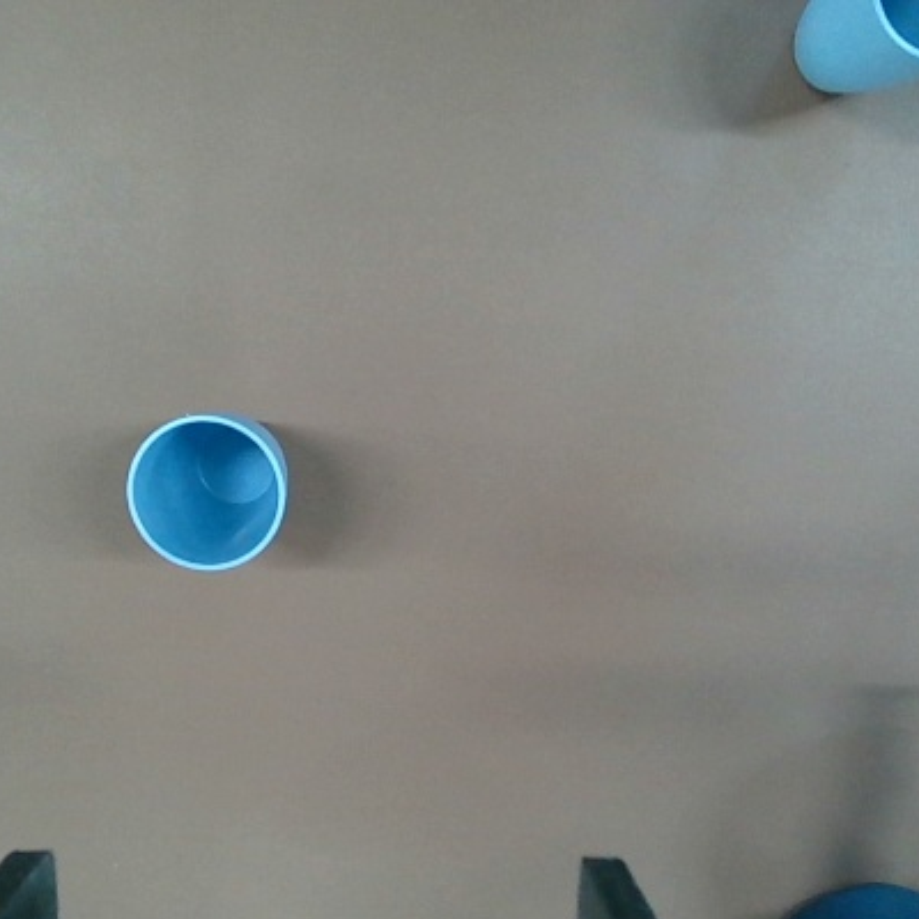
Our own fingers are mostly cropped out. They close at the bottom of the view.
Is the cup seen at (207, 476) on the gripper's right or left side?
Left.
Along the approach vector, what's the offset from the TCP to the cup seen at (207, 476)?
Roughly 15.4 inches.
